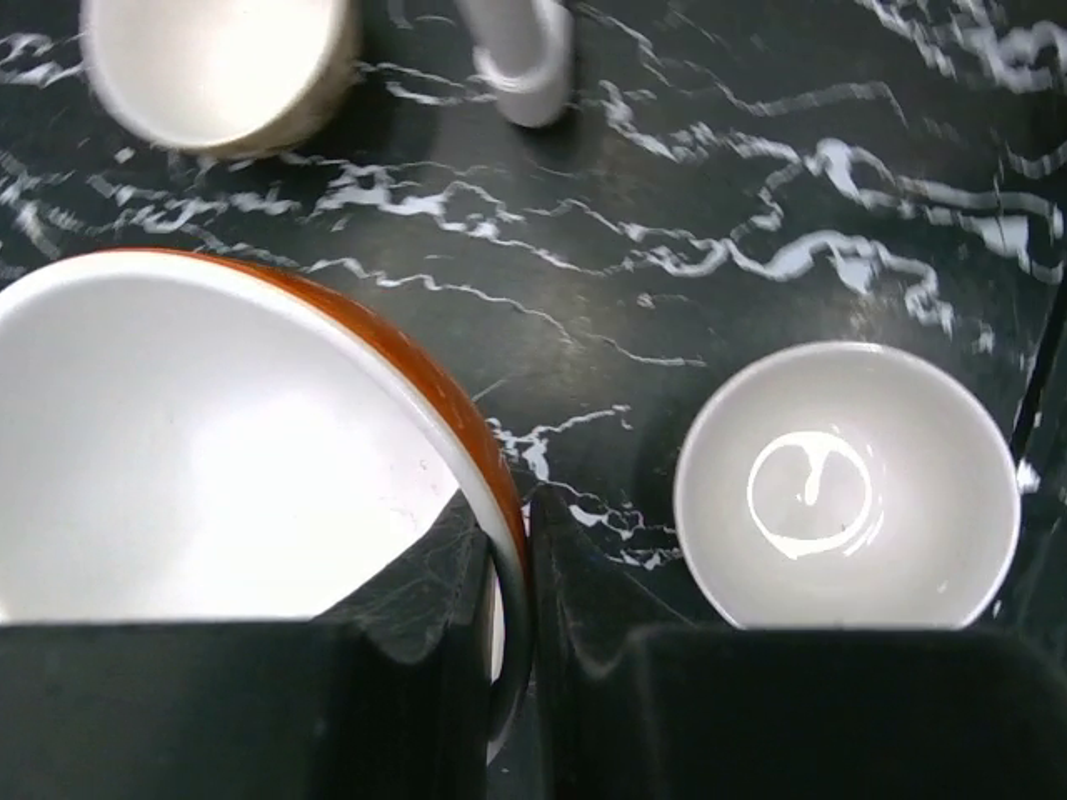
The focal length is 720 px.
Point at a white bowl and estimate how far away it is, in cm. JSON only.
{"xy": [847, 487], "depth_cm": 29.6}
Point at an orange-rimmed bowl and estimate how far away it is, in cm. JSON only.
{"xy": [210, 442], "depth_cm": 15.8}
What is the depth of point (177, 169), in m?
0.368
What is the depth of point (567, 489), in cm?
32.9
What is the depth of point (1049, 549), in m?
0.297
